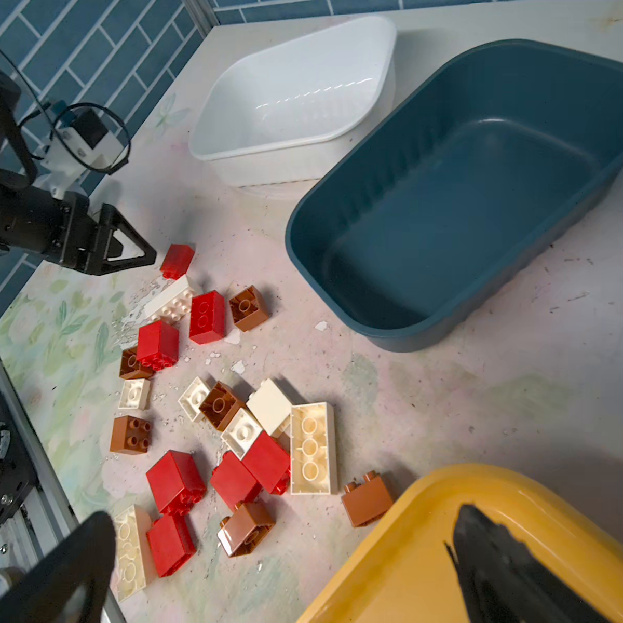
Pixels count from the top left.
Sliding the yellow tub at (395, 582) over to the white lego at (312, 435) would move it in the image in this vertical direction: up.
To avoid the yellow tub at (395, 582), the gripper should sidestep left.
To avoid the white lego at (312, 435), the gripper should sidestep left.
